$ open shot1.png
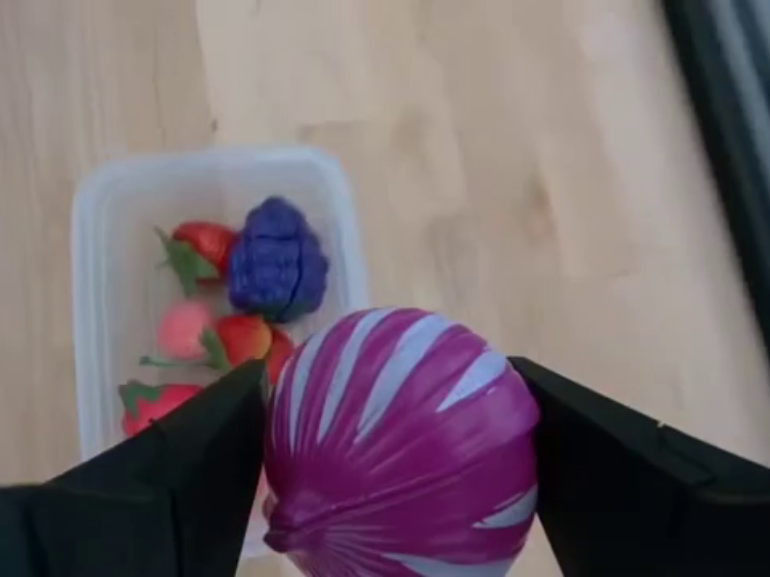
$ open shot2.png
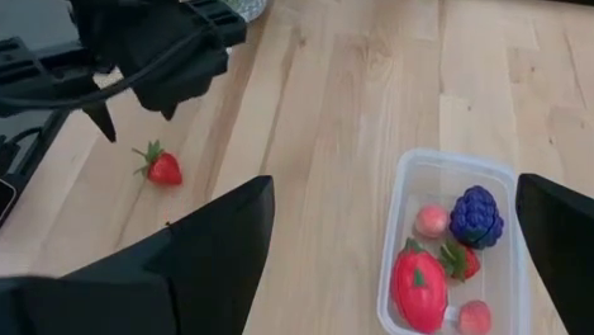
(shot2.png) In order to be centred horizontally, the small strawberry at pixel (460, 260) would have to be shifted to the left.
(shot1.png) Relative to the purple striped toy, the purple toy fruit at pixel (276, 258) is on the left in the image.
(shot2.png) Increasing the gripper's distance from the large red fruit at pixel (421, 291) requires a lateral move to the left.
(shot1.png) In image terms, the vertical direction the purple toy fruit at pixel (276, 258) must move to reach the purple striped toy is down.
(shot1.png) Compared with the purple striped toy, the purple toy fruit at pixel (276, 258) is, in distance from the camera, farther.
